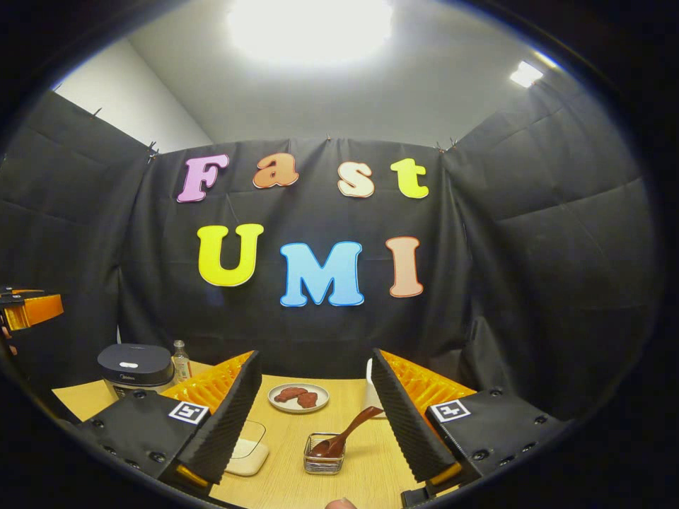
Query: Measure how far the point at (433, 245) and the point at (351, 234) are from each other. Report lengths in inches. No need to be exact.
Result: around 16 in
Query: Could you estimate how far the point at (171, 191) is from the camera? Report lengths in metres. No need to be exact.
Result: around 0.90 m
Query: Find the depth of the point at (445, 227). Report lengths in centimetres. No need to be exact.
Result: around 104 cm
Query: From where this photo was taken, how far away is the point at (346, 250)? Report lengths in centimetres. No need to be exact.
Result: around 101 cm
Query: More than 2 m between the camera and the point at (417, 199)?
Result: no
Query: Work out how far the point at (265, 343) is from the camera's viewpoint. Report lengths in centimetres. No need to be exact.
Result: around 88 cm
